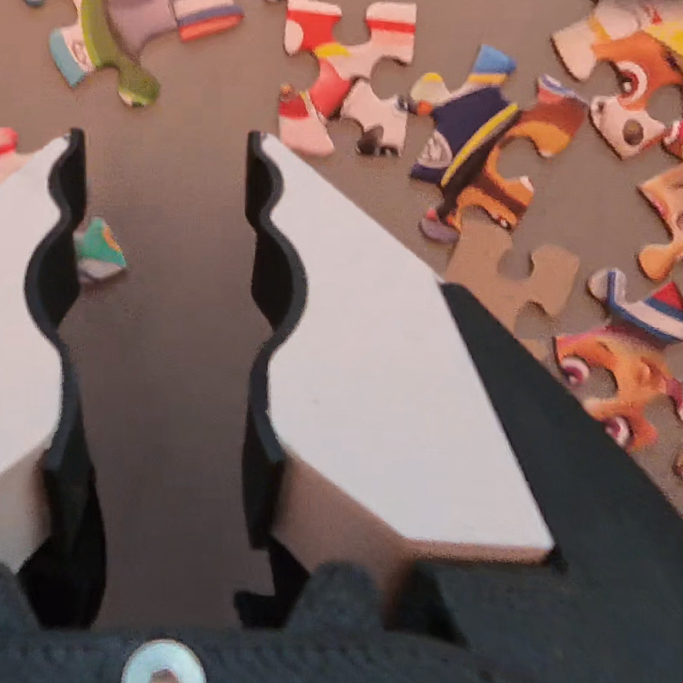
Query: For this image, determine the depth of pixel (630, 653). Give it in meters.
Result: 0.07 m
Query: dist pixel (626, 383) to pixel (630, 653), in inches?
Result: 6 in
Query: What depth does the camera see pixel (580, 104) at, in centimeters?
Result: 19 cm
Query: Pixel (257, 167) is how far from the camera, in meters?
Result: 0.12 m
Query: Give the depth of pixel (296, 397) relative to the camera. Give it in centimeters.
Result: 8 cm
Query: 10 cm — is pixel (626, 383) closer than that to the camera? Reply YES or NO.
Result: NO
